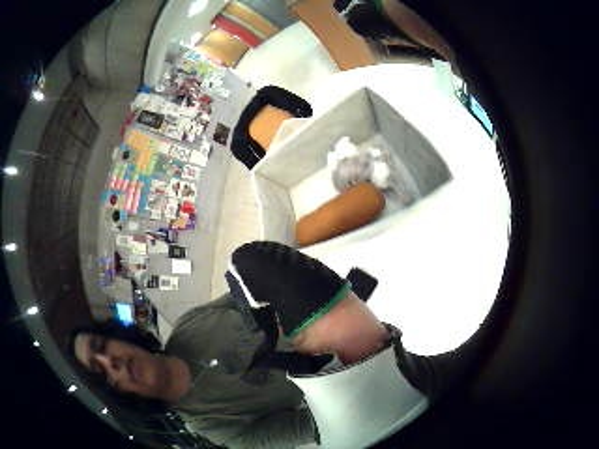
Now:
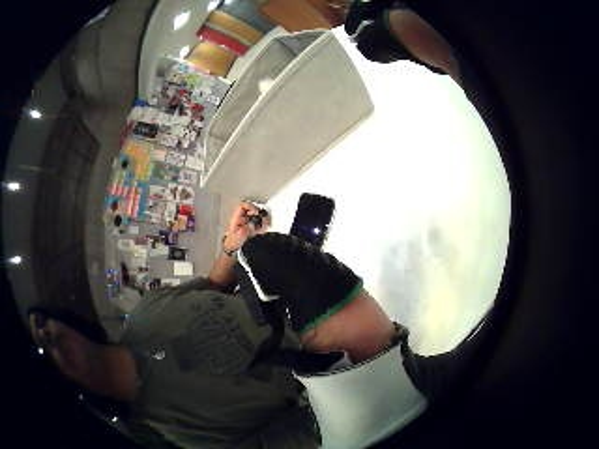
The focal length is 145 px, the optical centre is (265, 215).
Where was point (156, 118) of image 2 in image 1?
[162, 108]
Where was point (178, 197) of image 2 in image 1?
[180, 193]
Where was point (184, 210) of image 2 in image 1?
[185, 207]
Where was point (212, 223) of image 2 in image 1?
[213, 222]
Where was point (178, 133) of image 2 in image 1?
[184, 126]
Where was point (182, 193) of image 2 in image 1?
[184, 189]
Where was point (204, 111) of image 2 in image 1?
[213, 103]
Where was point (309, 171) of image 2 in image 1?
[370, 238]
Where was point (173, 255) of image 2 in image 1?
[172, 253]
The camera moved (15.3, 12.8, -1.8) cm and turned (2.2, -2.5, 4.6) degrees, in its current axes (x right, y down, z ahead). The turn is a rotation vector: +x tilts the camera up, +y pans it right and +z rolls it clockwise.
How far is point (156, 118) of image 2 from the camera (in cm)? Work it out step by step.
In image 1: (162, 108)
Lens distortion: too large to triangulate
Depth ≈ 162.5 cm
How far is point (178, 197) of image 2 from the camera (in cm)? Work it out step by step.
In image 1: (180, 193)
Lens distortion: too large to triangulate
Depth ≈ 194.0 cm
